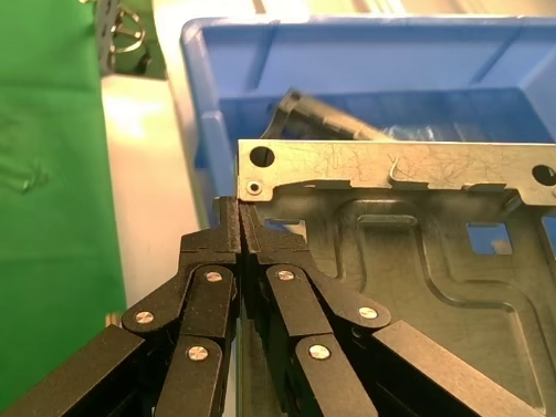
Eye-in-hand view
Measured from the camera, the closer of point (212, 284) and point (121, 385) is point (121, 385).
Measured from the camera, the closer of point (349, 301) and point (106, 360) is point (106, 360).
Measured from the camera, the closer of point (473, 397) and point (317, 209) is point (473, 397).
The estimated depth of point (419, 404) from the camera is 8.9 cm.
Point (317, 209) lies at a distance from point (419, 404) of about 9.4 cm.
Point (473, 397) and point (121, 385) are 6.0 cm apart.
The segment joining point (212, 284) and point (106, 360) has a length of 3.3 cm.
